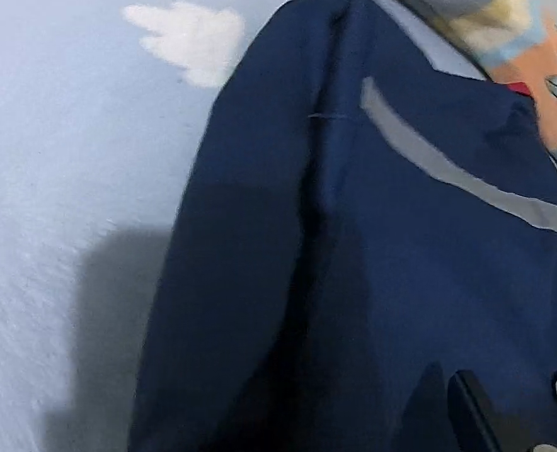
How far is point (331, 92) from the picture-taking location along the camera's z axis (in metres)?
0.15

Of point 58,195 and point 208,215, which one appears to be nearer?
point 208,215

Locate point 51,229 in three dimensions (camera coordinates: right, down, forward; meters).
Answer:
(-0.092, -0.002, 0.138)

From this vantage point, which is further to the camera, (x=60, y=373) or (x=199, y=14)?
(x=199, y=14)

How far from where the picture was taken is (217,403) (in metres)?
0.08

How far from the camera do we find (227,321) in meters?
0.09

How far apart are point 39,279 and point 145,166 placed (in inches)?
2.69

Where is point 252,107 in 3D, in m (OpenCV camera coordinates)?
(-0.010, -0.044, 0.139)

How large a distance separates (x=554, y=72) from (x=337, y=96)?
458 millimetres

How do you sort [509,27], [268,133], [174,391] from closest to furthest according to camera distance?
[174,391] < [268,133] < [509,27]

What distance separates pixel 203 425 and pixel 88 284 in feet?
0.28

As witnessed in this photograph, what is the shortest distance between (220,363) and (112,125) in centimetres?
13.2

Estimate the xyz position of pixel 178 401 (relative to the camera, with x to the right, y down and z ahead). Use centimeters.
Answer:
(-2.4, 3.9, 8.0)

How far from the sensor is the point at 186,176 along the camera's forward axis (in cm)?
17.6

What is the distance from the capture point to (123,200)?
157mm

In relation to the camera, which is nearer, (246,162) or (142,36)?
(246,162)

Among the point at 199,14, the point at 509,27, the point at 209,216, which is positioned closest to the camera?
the point at 209,216

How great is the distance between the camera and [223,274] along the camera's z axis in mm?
102

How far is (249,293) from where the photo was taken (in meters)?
0.10

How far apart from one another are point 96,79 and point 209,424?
17.2cm

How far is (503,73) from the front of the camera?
426mm

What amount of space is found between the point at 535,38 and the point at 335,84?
41.9 cm

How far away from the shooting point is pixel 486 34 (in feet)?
1.27
